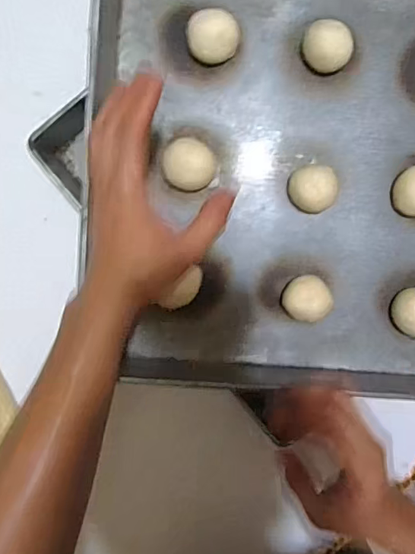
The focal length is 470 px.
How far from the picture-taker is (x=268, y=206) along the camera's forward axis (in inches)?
18.87

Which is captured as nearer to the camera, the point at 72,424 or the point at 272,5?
the point at 72,424

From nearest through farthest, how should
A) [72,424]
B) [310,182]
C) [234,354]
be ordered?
[72,424] → [310,182] → [234,354]

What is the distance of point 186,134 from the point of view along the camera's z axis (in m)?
0.469

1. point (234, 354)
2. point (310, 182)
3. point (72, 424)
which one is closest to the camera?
point (72, 424)

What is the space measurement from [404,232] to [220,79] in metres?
0.241

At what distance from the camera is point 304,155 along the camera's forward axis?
1.547 ft

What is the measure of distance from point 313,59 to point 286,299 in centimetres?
23.1

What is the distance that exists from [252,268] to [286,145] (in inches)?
5.12

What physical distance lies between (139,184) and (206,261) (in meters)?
0.165

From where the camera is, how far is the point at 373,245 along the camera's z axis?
477 millimetres

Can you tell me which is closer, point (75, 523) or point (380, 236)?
point (75, 523)

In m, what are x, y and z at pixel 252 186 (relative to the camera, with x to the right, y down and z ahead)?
(0.048, -0.093, 0.478)

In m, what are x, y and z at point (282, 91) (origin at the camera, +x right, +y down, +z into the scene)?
(0.077, -0.185, 0.463)

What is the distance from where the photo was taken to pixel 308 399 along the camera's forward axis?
0.378m

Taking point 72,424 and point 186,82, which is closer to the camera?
point 72,424

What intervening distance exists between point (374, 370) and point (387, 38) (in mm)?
338

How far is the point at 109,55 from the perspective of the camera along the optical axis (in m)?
0.457

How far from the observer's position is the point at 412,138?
0.461 meters

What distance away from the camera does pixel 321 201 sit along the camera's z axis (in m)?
0.444

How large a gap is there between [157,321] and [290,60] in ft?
0.960

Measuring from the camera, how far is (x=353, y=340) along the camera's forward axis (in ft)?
1.593

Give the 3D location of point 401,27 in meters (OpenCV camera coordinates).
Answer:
(0.192, -0.247, 0.444)
